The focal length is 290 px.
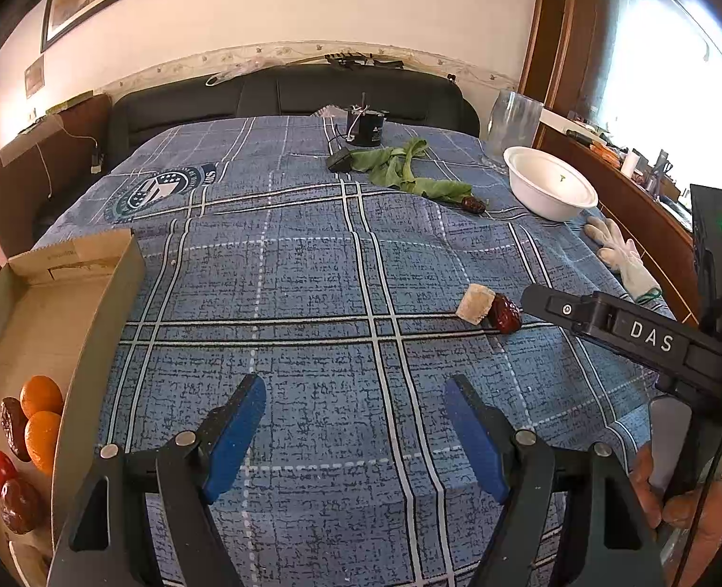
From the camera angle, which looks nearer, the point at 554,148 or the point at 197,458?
the point at 197,458

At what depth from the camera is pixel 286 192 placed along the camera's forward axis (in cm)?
26.7

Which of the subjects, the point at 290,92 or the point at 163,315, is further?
the point at 290,92

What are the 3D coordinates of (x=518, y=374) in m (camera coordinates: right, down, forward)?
(0.103, 0.052, 0.164)

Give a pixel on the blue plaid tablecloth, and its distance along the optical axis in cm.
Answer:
[310,275], 20.2 cm

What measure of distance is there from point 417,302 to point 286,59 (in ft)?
4.75

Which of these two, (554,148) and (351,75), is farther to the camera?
(351,75)

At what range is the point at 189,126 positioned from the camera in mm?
448

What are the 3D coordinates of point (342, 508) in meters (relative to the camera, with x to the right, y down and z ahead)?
(-0.008, 0.095, 0.103)

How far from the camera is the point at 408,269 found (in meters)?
0.22

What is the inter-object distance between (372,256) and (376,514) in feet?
0.56

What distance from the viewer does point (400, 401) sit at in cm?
14.6

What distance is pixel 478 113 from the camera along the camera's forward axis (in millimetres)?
1242

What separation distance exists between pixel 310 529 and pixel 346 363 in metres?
0.09

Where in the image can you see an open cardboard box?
(50,313)

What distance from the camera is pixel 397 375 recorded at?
15.8 cm

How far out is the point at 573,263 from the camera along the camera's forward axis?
0.27m

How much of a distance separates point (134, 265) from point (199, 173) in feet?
0.66

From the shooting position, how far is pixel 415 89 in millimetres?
1039
